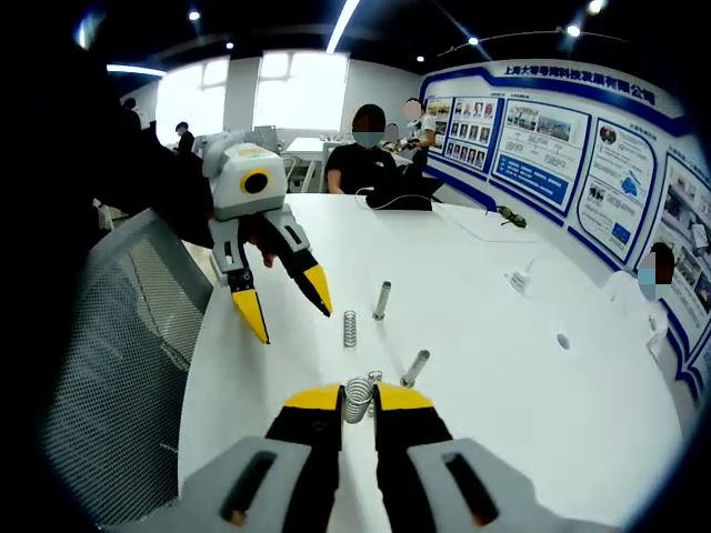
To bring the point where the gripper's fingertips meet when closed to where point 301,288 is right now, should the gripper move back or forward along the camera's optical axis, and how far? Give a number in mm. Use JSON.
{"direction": "forward", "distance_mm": 96}

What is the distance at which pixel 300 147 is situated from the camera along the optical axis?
6.744 ft

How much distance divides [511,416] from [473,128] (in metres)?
3.471

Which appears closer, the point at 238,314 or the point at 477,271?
the point at 238,314

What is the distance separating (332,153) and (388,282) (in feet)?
3.880

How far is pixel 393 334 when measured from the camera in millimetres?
298

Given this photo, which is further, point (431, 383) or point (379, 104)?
point (379, 104)

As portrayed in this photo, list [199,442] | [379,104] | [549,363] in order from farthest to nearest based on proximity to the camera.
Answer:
[379,104] → [549,363] → [199,442]

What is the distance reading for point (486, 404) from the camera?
0.709 feet

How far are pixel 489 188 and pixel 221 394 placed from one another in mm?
3112

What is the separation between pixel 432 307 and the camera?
352 mm

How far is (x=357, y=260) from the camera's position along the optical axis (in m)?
0.435

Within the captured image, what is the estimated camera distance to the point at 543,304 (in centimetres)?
39.7

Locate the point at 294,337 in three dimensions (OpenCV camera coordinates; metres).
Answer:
(-0.079, 0.077, 0.273)

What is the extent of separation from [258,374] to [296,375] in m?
0.042

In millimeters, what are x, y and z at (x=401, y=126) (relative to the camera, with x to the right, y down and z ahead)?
(867, -3056, 4060)

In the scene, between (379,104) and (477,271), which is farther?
(379,104)

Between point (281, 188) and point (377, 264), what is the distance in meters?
0.255

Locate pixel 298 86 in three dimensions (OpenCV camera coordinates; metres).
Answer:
(-1.145, -3.534, 3.215)

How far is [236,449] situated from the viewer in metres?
0.045

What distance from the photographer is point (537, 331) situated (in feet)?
1.072

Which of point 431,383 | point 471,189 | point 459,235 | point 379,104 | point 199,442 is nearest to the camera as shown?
point 199,442

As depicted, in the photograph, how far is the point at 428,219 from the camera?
0.680 meters

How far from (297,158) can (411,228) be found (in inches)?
77.73

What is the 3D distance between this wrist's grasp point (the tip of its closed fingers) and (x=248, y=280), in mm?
130

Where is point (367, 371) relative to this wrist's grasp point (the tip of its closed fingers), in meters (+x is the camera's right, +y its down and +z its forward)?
(0.005, 0.048, 0.123)

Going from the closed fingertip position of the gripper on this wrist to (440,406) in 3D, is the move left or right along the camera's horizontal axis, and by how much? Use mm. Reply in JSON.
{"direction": "right", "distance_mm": 85}
